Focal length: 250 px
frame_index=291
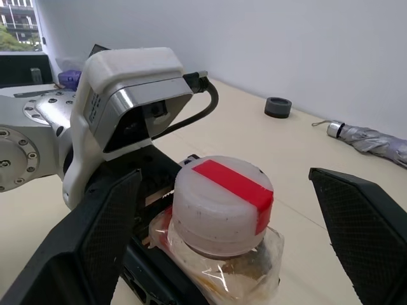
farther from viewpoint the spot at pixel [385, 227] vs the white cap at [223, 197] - The white cap at [223, 197]
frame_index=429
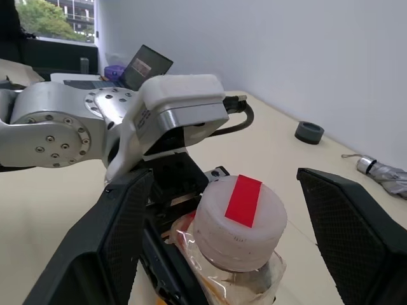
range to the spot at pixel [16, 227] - 26.6 centimetres
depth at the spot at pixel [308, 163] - 52.8 centimetres
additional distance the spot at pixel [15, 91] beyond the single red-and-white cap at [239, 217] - 8.9 centimetres
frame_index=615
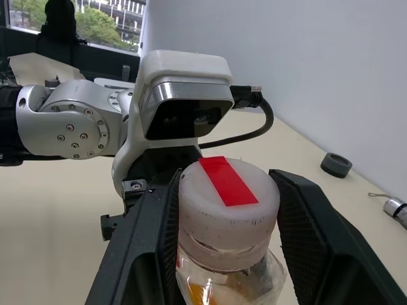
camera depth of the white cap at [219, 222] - 8.2 centimetres
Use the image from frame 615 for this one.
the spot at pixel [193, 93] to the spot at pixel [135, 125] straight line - 4.9 centimetres
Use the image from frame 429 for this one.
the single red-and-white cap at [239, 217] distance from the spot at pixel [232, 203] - 0.8 centimetres
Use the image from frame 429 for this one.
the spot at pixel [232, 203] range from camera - 11.0 centimetres
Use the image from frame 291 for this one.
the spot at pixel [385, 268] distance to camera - 6.2 centimetres
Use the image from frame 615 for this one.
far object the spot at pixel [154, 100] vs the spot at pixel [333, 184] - The spot at pixel [333, 184]
